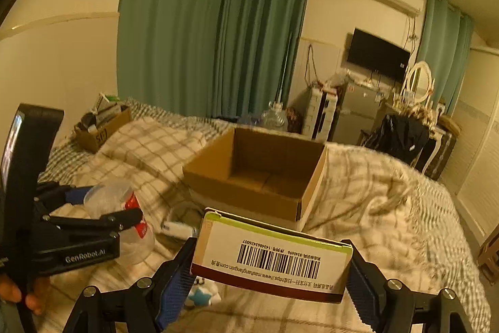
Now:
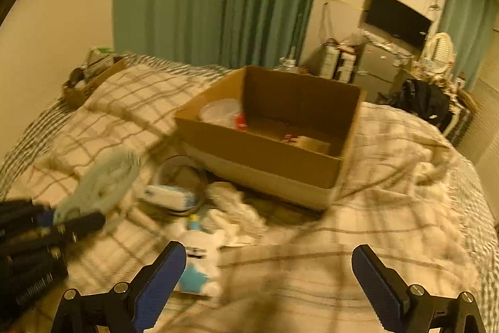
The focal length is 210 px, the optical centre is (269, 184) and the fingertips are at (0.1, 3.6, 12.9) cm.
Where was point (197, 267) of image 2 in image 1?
[201, 289]
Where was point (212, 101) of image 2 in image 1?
[210, 158]
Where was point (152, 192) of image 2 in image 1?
[168, 226]
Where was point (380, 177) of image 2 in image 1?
[340, 212]
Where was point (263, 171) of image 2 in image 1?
[247, 211]
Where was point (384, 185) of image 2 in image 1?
[344, 218]
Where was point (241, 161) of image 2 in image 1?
[231, 203]
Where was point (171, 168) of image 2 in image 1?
[180, 210]
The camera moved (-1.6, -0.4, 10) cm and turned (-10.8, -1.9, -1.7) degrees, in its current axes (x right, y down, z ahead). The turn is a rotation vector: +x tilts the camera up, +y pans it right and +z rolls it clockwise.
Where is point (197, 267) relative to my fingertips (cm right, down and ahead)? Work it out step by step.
Match in image 1: (201, 289)
Lens distortion: too large to triangulate
Depth: about 15.7 cm
Right of the camera: about -6.0 cm
Down from the camera: about 6.9 cm
From the fingertips = (right, down, depth) - fingertips = (-6.0, 6.9, 15.7) - (0.1, 3.6, 12.9) = (-6.1, 3.3, 2.8) cm
Would the fingertips close on that exact spot? no
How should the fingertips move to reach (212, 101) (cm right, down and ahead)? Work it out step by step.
Match in image 1: (210, 158)
Lens distortion: too large to triangulate
Depth: about 30.1 cm
Right of the camera: about -8.9 cm
Down from the camera: about -12.9 cm
From the fingertips = (right, down, depth) - fingertips = (-8.9, -12.9, 30.1) - (0.1, 3.6, 12.9) = (-9.0, -16.5, 17.2) cm
Would the fingertips close on that exact spot? no
